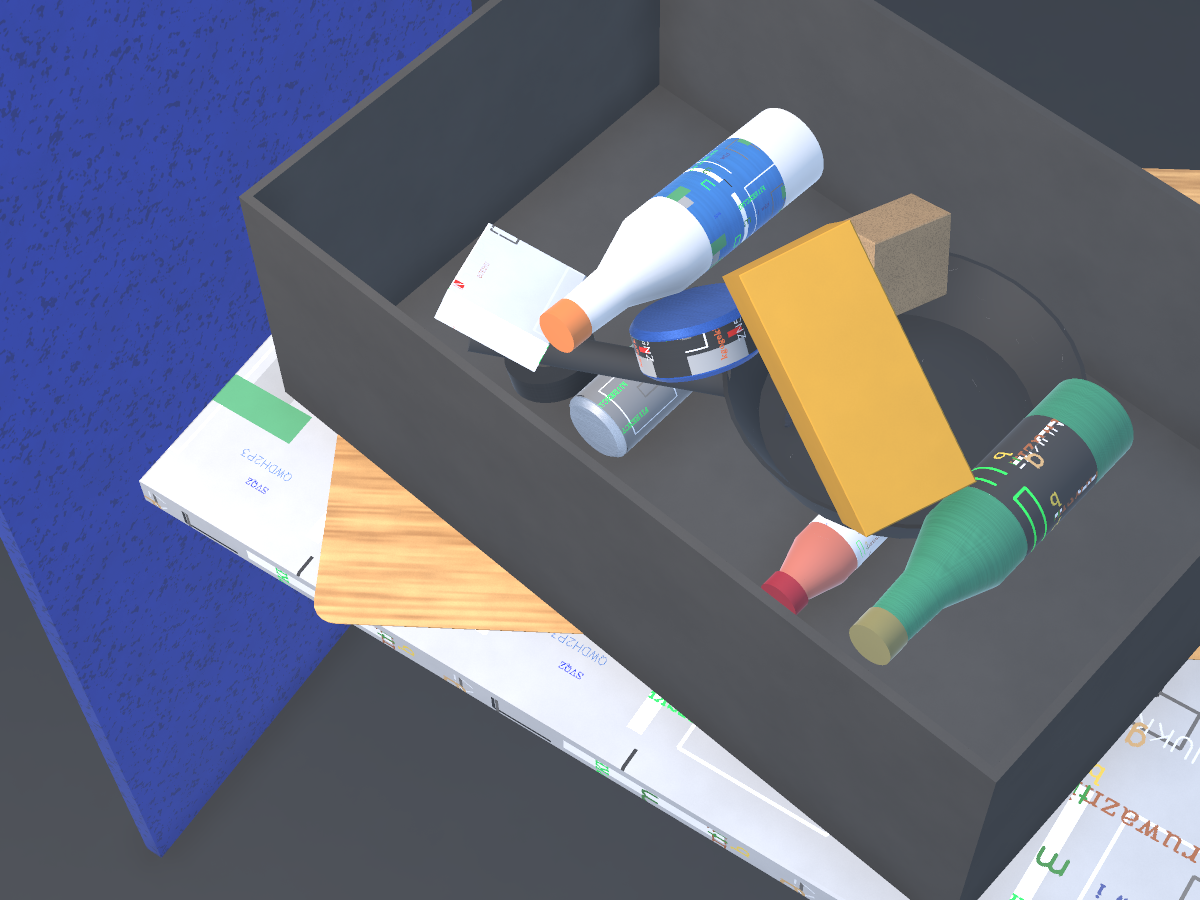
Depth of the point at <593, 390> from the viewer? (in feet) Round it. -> 5 feet
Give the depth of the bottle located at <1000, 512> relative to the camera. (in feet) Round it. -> 4 feet
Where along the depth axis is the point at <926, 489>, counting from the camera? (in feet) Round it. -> 4 feet
